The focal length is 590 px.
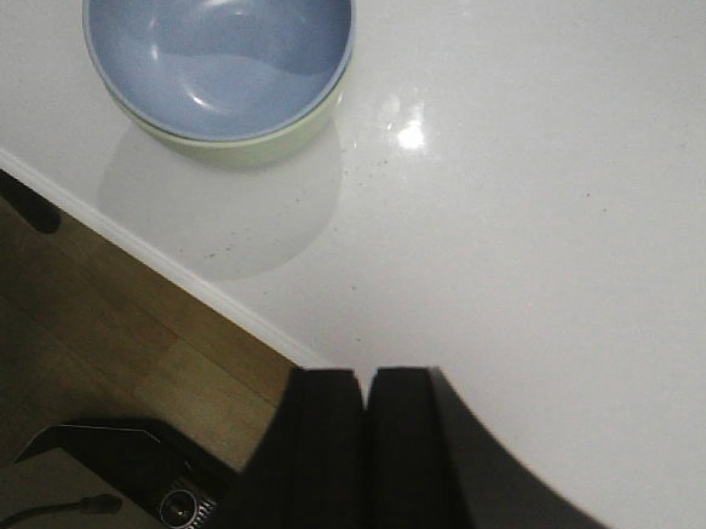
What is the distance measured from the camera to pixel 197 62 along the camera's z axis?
352mm

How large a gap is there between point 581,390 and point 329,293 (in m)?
0.14

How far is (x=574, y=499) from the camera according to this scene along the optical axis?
289mm

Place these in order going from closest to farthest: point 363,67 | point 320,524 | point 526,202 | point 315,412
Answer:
point 320,524 → point 315,412 → point 526,202 → point 363,67

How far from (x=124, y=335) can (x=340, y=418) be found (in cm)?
113.3

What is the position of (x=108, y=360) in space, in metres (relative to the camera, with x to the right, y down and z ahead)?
(-0.455, 0.178, 1.121)

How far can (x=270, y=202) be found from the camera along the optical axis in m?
0.34

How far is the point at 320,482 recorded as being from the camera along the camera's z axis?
8.1 centimetres

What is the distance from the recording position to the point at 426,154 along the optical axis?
1.157 feet

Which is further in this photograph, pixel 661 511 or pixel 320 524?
pixel 661 511

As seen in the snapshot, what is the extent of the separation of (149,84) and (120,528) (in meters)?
0.63

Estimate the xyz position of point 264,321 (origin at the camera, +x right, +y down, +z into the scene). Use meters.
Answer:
(-0.047, 0.030, 0.315)

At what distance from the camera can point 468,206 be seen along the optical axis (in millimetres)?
341

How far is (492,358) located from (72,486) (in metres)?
0.69

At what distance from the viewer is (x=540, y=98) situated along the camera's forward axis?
369 mm

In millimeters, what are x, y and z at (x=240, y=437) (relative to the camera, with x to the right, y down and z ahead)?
(-201, 308, 1075)

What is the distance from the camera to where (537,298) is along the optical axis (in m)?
0.32

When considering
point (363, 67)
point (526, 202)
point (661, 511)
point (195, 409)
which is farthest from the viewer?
point (195, 409)

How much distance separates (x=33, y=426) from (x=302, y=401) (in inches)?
45.56

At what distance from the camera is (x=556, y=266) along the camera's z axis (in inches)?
12.97

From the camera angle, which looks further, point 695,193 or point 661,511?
point 695,193

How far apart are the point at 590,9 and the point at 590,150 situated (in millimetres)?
110

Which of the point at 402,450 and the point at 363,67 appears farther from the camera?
the point at 363,67
